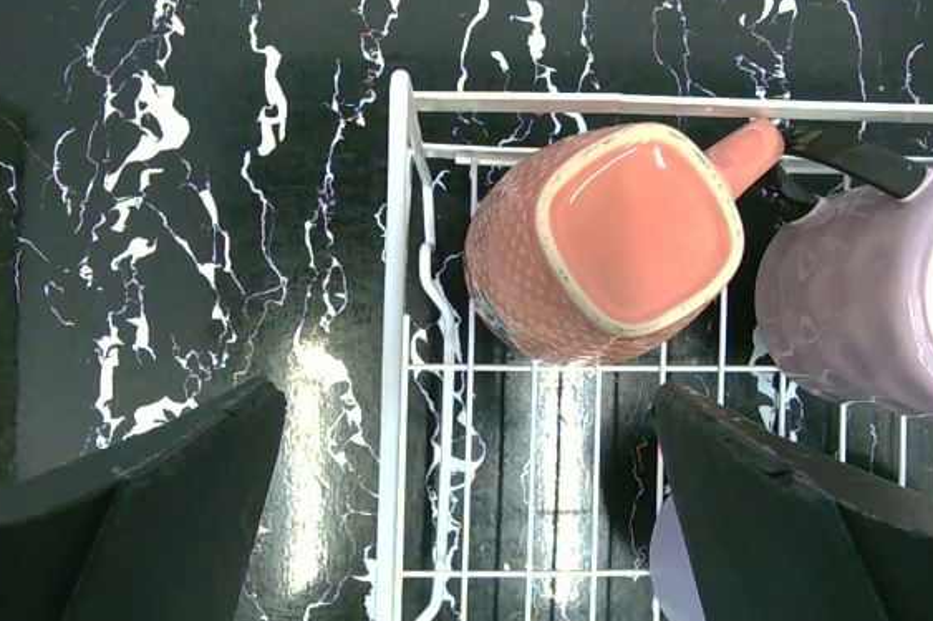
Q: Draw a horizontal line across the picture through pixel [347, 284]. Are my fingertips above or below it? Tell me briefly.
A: In the picture, the fingertips are below pixel [347, 284].
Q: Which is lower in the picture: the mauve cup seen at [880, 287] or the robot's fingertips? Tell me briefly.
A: The robot's fingertips are lower in the picture.
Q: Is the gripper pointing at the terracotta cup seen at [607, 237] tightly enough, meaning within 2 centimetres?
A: no
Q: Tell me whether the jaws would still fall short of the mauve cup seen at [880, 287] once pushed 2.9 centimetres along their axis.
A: yes
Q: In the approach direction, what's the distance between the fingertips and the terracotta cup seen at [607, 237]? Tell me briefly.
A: It's 3.6 centimetres.
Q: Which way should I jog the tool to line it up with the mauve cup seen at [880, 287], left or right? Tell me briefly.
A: Should be right.
